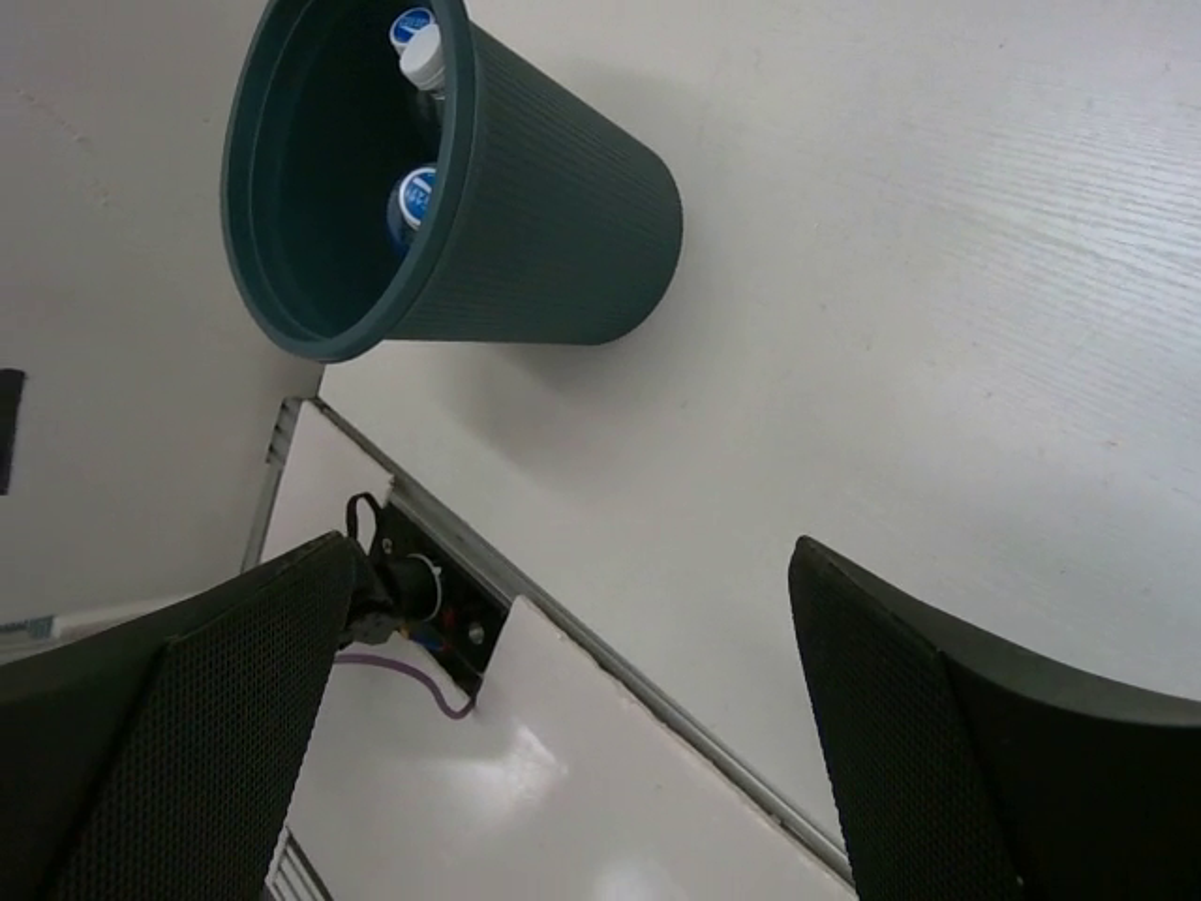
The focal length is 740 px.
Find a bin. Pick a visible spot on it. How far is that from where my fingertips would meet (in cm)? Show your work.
Where the fingertips would meet: at (569, 543), depth ≈ 14.9 cm
Bin: at (552, 229), depth ≈ 42.1 cm
Forward = object depth - fingertip depth = 42.1 - 14.9 = 27.2 cm
Right of the fingertips ≈ -2.1 cm
Down from the fingertips ≈ -15.0 cm
Distance = √(forward² + right² + down²) = √(27.2² + (-2.1)² + (-15.0)²) = 31.1 cm
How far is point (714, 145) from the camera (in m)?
0.52
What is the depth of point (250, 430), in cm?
87.5
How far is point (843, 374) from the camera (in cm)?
47.0
